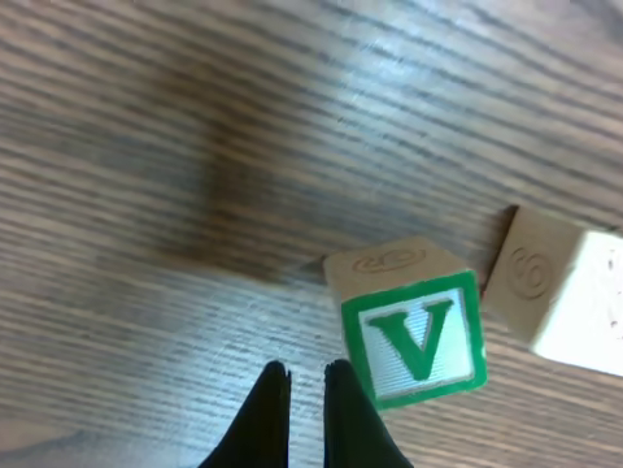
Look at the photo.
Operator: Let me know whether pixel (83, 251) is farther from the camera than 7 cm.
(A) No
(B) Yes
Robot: B
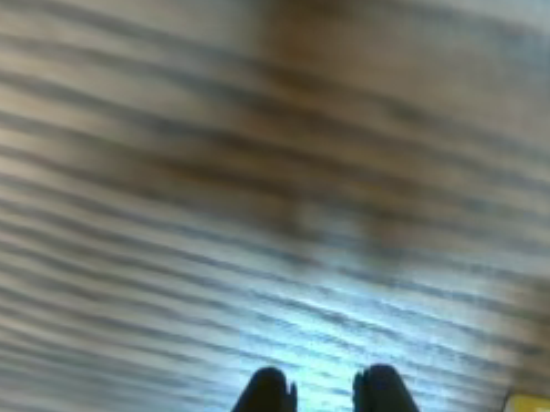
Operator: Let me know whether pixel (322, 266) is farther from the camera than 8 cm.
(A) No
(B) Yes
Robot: B
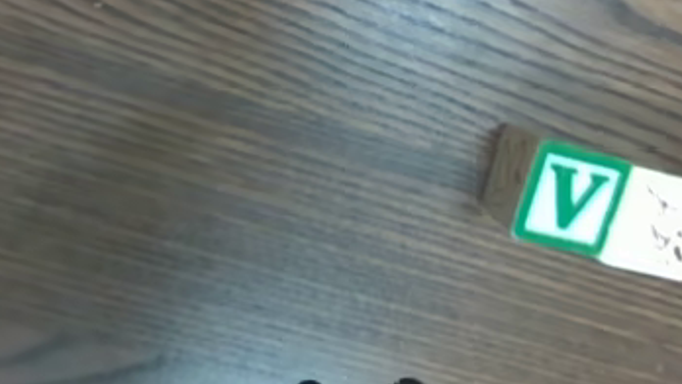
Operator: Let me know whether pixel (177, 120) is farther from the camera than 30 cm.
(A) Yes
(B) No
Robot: B
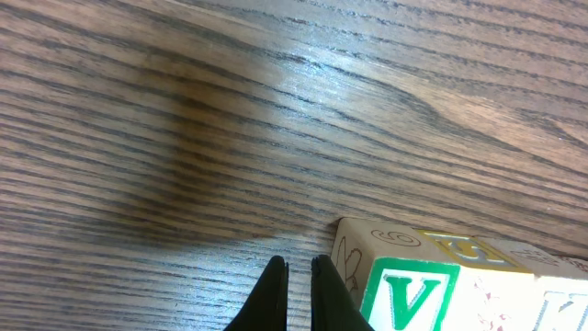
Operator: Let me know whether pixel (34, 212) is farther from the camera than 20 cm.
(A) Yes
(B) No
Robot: B
